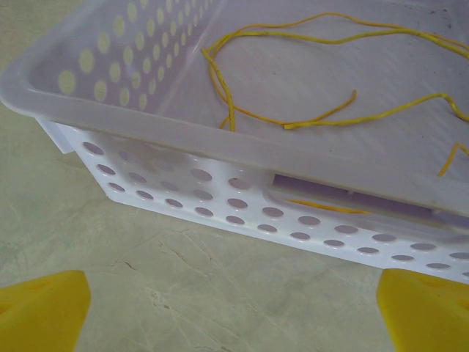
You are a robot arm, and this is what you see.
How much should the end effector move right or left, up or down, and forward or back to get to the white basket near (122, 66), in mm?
56 millimetres left / 59 millimetres up / 88 millimetres forward
